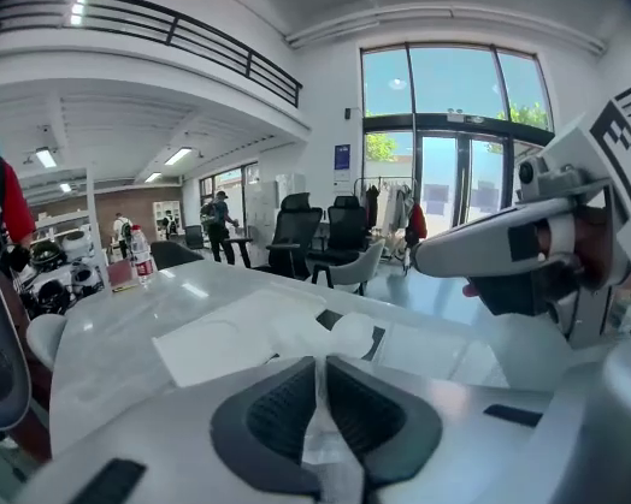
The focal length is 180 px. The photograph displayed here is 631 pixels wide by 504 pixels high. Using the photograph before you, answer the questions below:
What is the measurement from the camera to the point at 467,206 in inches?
100.20

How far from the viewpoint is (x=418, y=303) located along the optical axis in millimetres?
1932

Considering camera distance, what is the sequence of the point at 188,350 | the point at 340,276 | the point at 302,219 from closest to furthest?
the point at 188,350, the point at 340,276, the point at 302,219

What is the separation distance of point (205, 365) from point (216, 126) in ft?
12.886

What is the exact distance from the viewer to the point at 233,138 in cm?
345.4

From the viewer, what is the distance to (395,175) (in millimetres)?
3022

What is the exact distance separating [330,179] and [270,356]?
3.487 metres

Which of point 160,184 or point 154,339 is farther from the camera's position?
point 160,184

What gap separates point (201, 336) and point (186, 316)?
0.228 metres

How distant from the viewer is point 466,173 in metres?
2.463

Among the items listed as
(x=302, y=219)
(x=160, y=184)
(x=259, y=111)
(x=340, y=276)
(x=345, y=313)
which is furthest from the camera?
(x=160, y=184)

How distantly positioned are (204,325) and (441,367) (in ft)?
1.271

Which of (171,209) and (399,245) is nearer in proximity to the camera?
(399,245)

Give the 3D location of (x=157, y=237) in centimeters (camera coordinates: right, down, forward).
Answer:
(-457.5, -51.8, 432.1)

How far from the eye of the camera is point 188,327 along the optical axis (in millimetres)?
223

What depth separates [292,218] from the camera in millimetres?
1587

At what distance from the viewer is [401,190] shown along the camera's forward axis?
258.4 centimetres

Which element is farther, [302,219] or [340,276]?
[302,219]

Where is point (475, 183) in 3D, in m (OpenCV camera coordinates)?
(2.671, -1.227, 2.418)

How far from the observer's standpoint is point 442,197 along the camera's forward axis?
274.5 cm

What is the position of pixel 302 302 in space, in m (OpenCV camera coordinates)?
(-0.023, 0.091, 0.317)

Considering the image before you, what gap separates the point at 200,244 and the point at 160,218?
1784mm

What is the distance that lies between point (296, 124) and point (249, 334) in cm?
374.6
